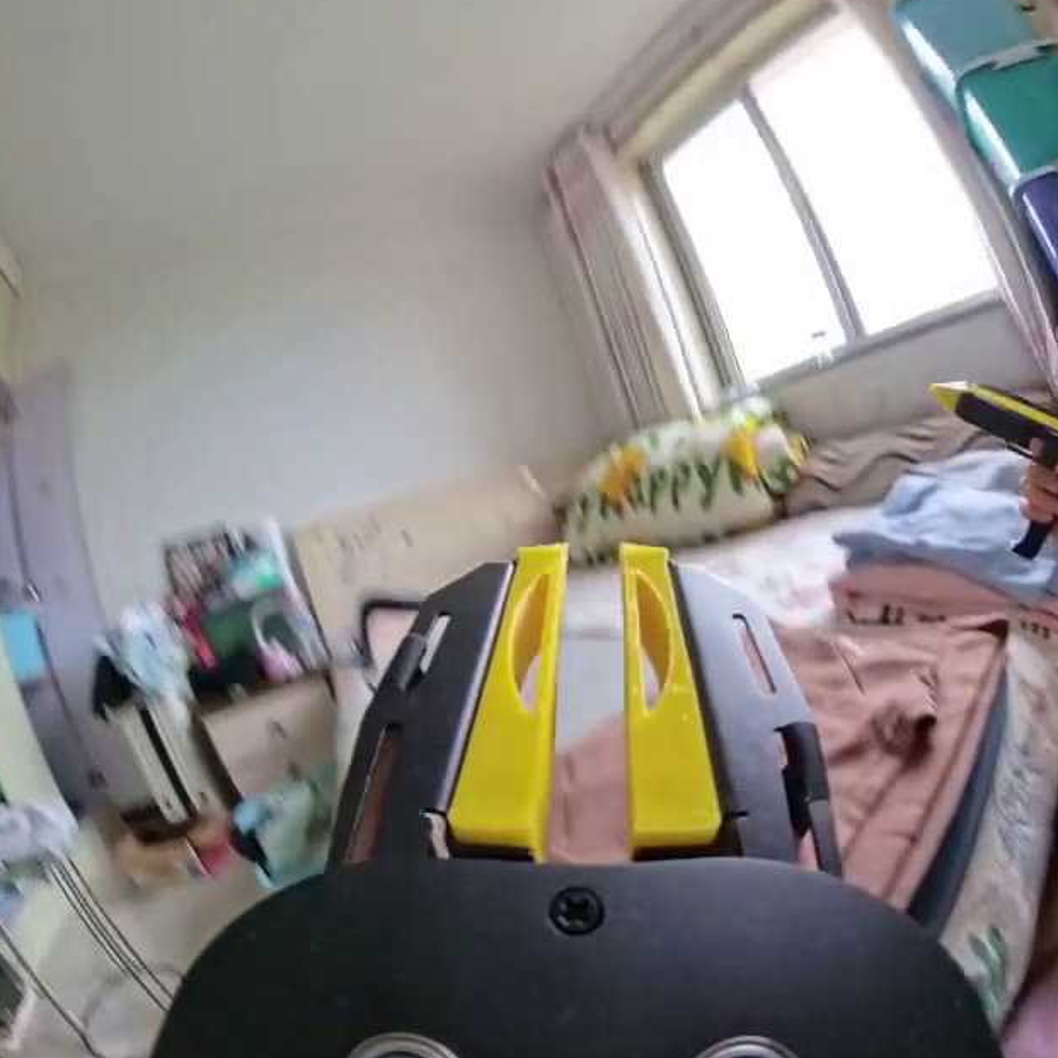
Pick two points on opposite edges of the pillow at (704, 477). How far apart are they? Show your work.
True span ≈ 125.0 cm
Endpoints: (566, 517), (805, 449)
Span in pixels = √((805 - 566)² + (517 - 449)²) = 248 px
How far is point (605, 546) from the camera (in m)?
2.420
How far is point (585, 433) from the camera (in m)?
3.412
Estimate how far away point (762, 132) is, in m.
2.018
